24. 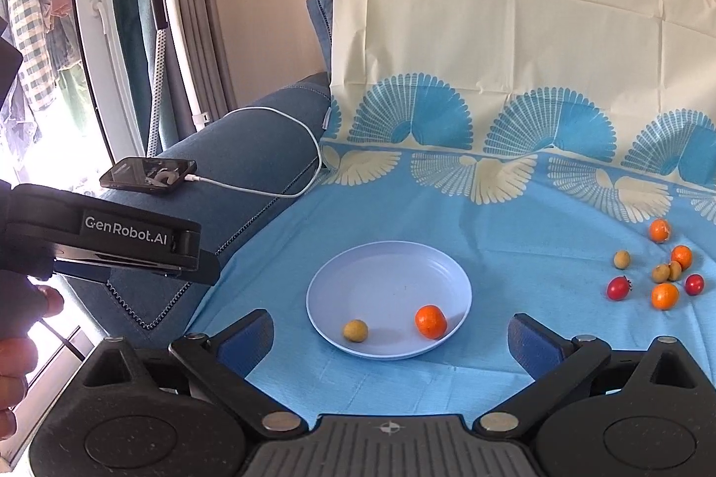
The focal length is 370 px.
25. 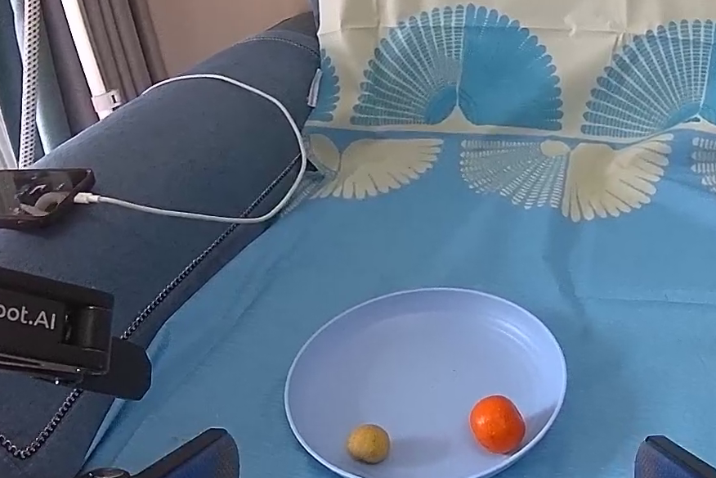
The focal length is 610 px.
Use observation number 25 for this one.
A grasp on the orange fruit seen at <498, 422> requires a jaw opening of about 3.2 centimetres.
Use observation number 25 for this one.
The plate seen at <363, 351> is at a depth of 46.0 centimetres.
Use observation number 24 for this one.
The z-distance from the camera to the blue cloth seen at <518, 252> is 49.9 centimetres.
